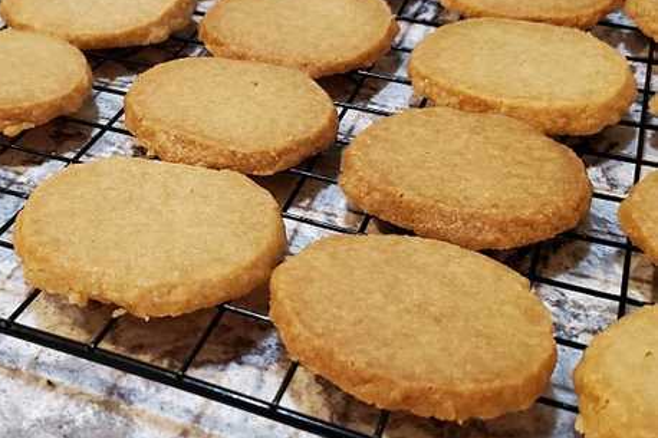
- camera range to the round cookie seen at (415, 325) (m): 0.357
- camera range to the surface at (371, 177) (m): 0.407
- camera range to the surface at (471, 287) (m): 0.369
- camera range to the surface at (513, 431) (m): 0.355
- camera range to the surface at (46, 95) (m): 0.446
- 3D dist the round cookie seen at (415, 325) to the surface at (513, 431) (m): 0.031
